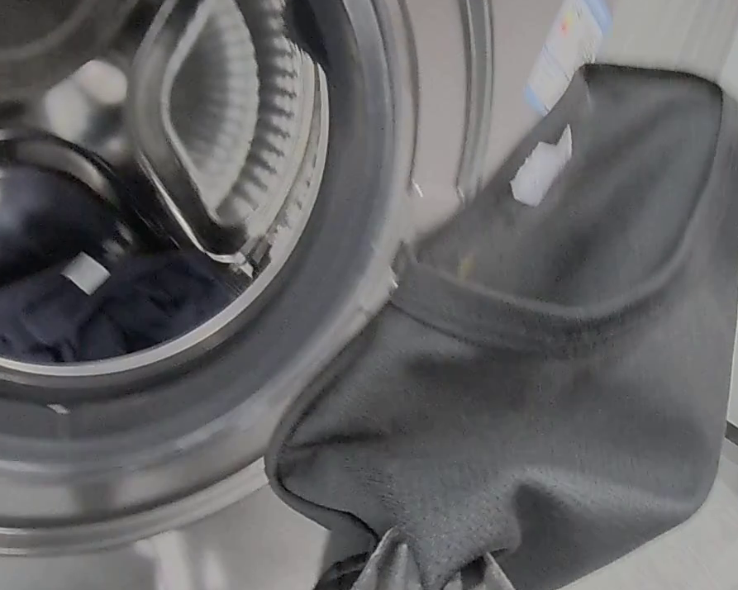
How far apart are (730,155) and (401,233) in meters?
0.192

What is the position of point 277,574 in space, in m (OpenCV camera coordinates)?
(-0.097, 0.277, 0.379)

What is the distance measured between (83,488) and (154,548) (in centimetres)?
8.1

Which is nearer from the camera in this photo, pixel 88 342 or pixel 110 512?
pixel 110 512

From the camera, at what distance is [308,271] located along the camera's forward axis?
0.943 ft

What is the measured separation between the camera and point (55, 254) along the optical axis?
422 mm

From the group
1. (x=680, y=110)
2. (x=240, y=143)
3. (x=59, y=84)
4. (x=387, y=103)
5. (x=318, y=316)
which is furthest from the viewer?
(x=240, y=143)

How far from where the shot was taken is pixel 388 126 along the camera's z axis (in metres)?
0.228

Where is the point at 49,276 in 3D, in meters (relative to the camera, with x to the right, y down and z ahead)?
(-0.308, -0.019, 0.366)

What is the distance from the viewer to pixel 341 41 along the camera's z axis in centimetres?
20.5

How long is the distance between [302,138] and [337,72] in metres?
0.323

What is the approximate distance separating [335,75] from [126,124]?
0.277 meters

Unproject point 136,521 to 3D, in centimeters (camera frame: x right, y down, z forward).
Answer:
(-16.7, 15.7, 26.3)

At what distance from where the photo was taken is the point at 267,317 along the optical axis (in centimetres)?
30.1

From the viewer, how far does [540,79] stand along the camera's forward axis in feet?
0.866

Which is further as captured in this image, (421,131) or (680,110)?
(421,131)

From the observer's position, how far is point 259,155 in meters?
0.521

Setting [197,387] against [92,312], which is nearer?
[197,387]

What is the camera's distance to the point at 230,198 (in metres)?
0.520

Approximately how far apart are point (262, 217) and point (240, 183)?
0.055 meters

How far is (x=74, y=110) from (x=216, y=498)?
0.371m

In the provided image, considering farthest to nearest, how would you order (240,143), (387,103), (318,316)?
1. (240,143)
2. (318,316)
3. (387,103)

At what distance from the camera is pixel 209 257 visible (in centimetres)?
52.3
